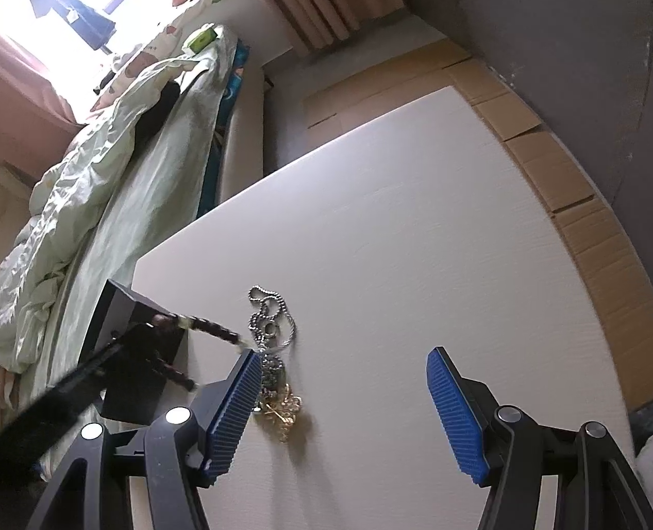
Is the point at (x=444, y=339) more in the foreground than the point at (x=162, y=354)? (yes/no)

yes

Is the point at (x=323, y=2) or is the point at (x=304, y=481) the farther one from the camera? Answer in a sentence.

The point at (x=323, y=2) sits farther back.

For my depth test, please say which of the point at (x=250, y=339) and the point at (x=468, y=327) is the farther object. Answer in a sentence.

The farther one is the point at (x=250, y=339).

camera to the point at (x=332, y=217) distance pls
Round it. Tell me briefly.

About 9 inches from the camera.

